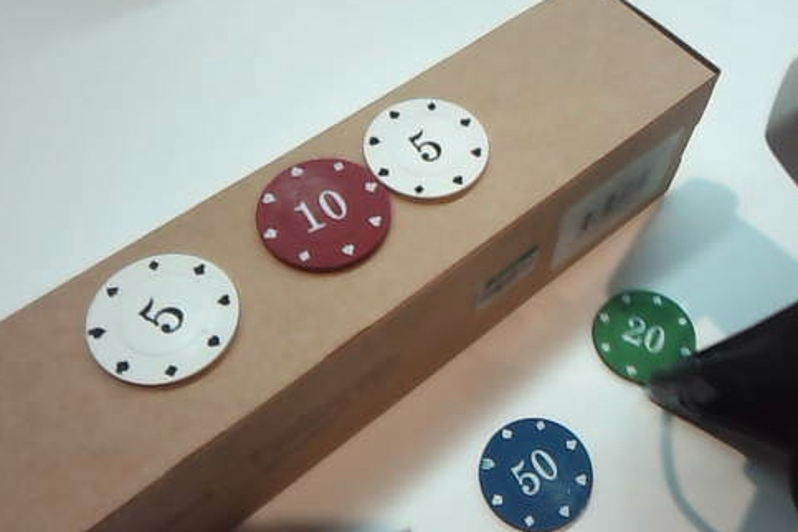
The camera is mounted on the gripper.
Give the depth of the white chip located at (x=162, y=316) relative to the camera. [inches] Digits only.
7.8

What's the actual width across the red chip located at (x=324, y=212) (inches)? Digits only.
1.5

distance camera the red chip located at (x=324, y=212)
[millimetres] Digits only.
216

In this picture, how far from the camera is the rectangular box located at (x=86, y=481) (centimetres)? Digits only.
17.9

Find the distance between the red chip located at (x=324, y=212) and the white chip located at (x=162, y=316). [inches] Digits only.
2.0

